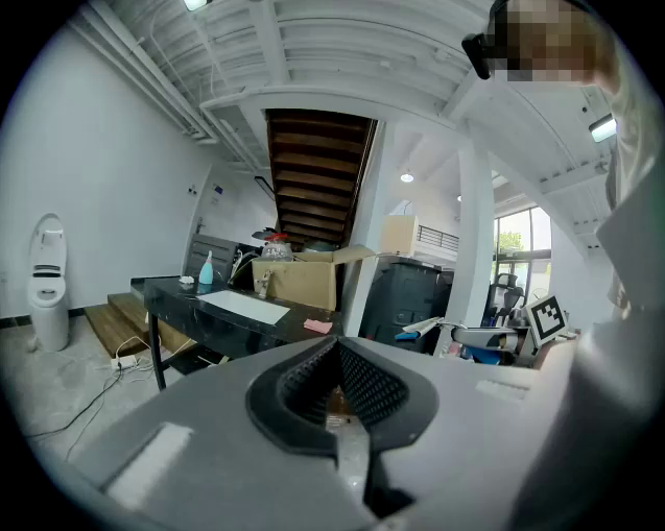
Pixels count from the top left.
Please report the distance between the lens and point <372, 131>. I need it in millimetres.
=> 1597 mm
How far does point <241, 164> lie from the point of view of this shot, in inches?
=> 95.2 in
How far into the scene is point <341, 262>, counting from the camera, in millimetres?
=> 912 mm
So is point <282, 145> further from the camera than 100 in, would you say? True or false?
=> False
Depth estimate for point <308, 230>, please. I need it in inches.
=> 113.4 in
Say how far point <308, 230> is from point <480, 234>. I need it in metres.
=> 2.551 m
